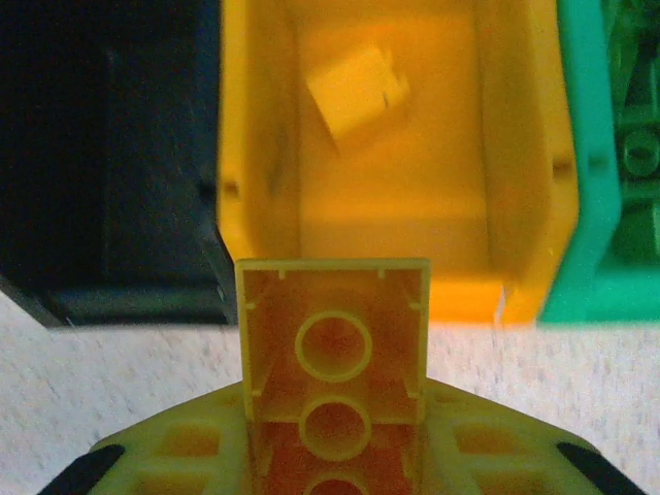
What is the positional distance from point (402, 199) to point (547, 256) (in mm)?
86

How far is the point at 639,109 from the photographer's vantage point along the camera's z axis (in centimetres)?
18.2

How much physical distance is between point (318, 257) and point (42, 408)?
0.636ft

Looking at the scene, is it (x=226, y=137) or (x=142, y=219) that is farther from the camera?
(x=142, y=219)

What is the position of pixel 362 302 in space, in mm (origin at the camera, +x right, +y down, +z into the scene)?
(5, 9, 70)

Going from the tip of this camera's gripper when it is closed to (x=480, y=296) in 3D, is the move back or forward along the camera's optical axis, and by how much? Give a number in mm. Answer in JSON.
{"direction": "forward", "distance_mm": 73}

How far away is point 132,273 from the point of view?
237mm

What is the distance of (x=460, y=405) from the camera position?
76 millimetres

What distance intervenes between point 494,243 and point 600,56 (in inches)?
3.43

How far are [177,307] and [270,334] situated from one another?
0.133 meters

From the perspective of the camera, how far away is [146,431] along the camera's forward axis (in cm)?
6.7

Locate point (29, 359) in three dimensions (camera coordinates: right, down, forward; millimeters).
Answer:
(-187, 67, 247)

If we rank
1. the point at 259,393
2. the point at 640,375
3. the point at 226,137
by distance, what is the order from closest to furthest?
1. the point at 259,393
2. the point at 226,137
3. the point at 640,375

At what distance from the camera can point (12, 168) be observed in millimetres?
189

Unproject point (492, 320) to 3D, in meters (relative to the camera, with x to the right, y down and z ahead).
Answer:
(0.069, 0.029, 0.173)

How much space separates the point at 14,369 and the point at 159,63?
0.210 metres

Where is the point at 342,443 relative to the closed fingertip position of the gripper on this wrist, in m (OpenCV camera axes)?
(0.001, -0.002, -0.024)

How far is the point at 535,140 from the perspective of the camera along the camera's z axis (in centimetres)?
13.7

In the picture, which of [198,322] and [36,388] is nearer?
[198,322]

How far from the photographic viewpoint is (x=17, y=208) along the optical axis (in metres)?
0.189

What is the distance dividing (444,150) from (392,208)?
0.041 m

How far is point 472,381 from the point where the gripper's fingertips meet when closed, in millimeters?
135

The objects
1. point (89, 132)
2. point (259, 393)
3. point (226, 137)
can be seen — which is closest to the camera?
point (259, 393)

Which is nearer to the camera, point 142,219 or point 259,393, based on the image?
point 259,393

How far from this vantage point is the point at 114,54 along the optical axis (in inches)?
9.79

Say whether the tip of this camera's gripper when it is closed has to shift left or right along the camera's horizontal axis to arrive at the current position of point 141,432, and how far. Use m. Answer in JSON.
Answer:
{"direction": "left", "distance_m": 0.033}

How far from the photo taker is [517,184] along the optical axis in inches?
6.13
